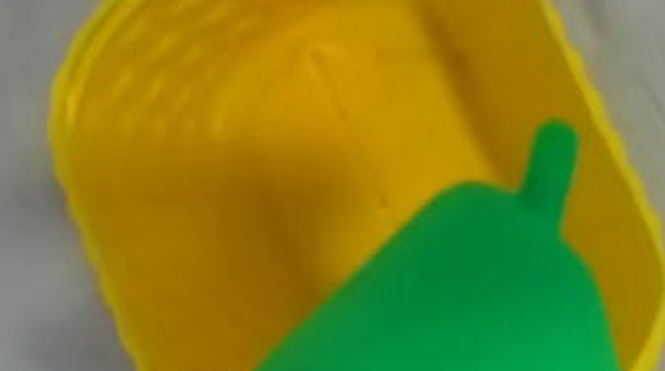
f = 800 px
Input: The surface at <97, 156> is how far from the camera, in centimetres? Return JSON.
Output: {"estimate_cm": 29.5}
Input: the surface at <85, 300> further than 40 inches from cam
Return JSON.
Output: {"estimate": false}
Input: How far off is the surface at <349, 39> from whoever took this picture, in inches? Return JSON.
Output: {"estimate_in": 14.5}
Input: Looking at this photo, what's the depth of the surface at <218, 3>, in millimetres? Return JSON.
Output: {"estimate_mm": 317}
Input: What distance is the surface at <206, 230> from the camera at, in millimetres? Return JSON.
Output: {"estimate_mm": 350}
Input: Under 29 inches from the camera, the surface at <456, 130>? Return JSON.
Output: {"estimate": true}
